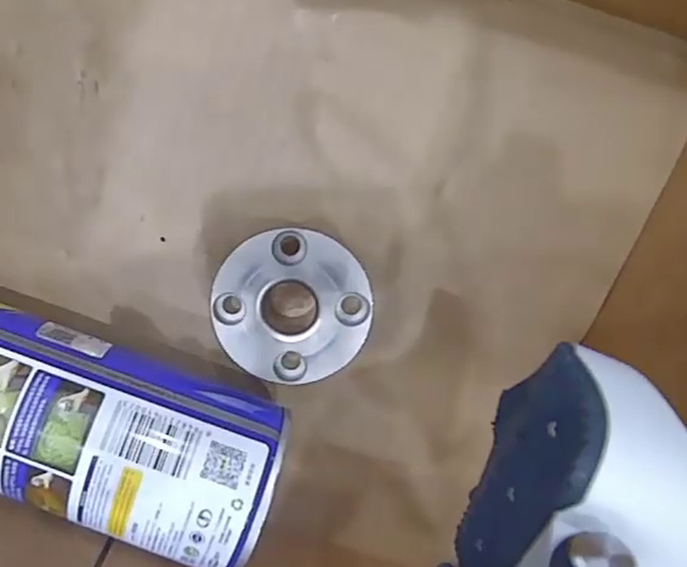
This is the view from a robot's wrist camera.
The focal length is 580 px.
Of the can at (39,429) and the round metal flange at (295,307), the one in front from the camera's view is the can.
From where the picture was taken, the surface at (166,539) is about 17cm away.
Of the surface at (225,485) and the surface at (174,262), the one nearer the lens is the surface at (225,485).
